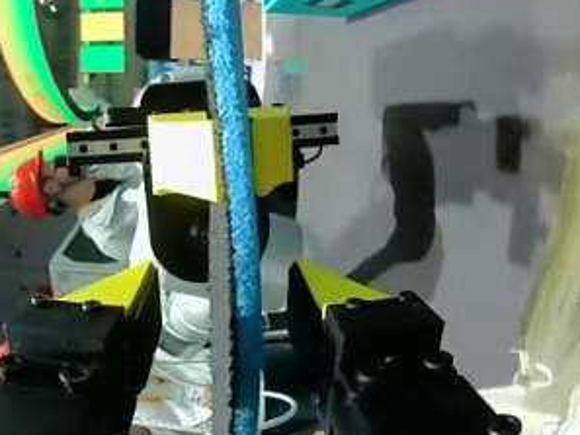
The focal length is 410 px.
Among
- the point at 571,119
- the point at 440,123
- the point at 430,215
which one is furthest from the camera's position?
the point at 430,215

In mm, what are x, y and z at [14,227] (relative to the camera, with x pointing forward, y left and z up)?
(6080, 4696, -418)

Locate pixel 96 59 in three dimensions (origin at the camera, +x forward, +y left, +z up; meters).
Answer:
(6.408, 3.449, 2.743)

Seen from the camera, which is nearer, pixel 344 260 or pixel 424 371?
pixel 424 371

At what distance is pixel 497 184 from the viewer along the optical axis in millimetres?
337

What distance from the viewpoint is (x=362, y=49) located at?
0.571 metres

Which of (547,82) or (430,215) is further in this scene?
(430,215)

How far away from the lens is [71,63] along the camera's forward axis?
251.63 inches

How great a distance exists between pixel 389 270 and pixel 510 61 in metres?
0.321

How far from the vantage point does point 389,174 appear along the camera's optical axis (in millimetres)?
535

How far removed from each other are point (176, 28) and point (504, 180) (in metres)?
4.854

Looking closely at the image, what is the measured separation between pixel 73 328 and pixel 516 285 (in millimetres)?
341

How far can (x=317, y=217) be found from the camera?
0.838 m

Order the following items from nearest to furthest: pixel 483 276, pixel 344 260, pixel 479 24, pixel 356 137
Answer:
pixel 479 24, pixel 483 276, pixel 356 137, pixel 344 260

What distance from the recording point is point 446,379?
0.080 meters

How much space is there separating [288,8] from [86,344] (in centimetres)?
55.4

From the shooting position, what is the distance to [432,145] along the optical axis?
432 mm

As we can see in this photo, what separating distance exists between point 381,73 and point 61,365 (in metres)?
0.533

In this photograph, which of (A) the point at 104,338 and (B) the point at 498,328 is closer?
(A) the point at 104,338

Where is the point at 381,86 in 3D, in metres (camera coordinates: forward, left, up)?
(0.530, -0.127, 0.170)

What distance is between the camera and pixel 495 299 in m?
0.345

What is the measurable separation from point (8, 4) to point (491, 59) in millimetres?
7506

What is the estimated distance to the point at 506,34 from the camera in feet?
0.960
